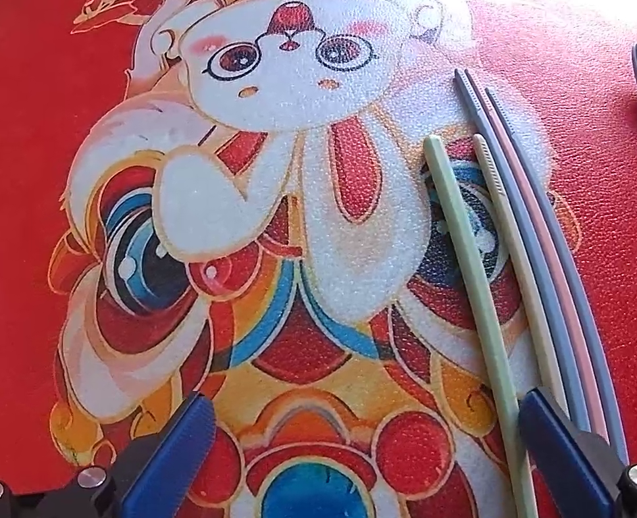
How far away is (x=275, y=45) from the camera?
0.182m

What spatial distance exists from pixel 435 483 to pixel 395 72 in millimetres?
166

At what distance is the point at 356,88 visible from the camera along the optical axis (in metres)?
0.166

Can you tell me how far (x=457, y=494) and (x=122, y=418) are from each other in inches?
4.45

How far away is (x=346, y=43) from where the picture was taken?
0.589 feet

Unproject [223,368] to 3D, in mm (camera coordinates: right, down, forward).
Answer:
(-31, 35, 125)

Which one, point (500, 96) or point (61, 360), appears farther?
point (500, 96)

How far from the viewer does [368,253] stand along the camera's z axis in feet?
0.447

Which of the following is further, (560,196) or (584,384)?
(560,196)

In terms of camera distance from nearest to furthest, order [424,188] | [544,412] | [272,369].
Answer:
[544,412] < [272,369] < [424,188]

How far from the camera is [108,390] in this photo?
0.125 metres

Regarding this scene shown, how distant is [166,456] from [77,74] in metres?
0.221

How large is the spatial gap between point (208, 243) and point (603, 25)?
0.903 feet

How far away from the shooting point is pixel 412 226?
0.139m

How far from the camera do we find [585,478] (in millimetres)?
63

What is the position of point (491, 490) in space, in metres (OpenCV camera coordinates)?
(0.052, 0.072, 0.103)

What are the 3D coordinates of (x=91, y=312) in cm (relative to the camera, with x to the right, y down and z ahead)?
(-8.7, 1.9, 13.6)

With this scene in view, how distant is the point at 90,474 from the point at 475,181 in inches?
6.05

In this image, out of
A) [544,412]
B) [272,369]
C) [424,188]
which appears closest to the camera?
[544,412]

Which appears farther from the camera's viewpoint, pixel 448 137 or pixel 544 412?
pixel 448 137

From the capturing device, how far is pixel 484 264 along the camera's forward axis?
0.132 metres

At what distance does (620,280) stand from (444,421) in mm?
89

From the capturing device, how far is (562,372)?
111 millimetres
